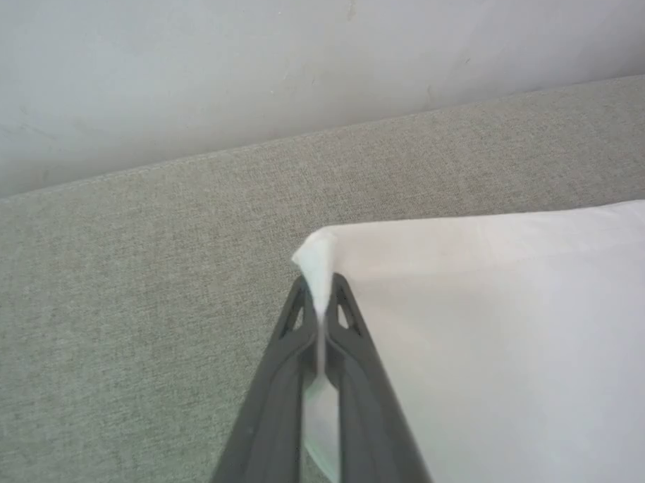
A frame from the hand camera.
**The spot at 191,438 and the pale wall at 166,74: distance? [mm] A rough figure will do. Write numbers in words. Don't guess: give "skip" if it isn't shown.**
Two hundred thirty-four millimetres.

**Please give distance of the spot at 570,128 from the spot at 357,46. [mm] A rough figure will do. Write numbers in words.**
One hundred fifty-eight millimetres.

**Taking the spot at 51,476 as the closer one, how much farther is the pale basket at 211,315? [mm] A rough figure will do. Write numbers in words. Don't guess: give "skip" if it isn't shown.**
skip

